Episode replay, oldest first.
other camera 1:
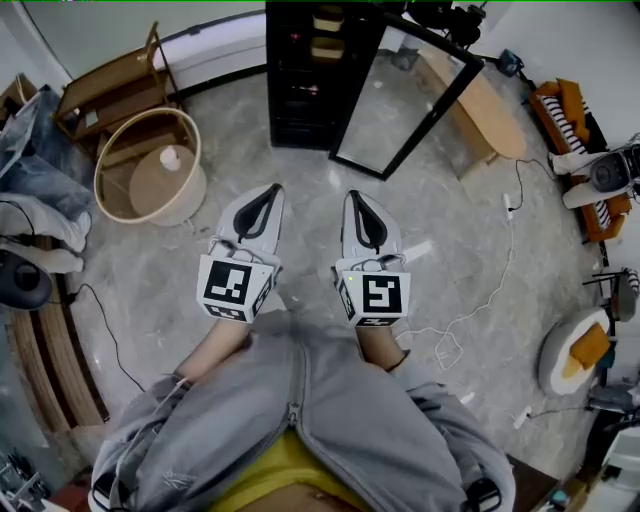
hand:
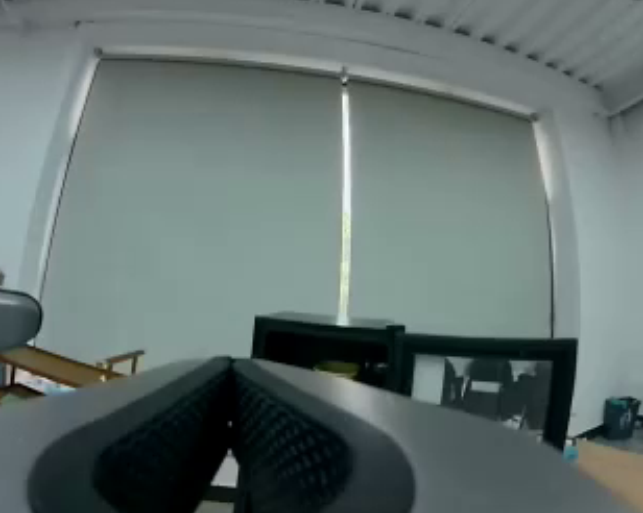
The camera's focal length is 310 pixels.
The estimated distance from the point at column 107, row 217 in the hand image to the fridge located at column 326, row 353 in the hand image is 1.4 meters.
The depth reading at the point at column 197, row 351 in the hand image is 1.6 meters.
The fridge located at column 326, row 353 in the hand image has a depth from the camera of 1.0 meters.
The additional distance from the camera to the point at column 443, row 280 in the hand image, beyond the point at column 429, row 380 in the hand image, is 1.3 meters.
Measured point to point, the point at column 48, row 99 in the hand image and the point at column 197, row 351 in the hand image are 1.8 meters apart.
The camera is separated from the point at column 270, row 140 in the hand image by 1.8 meters.
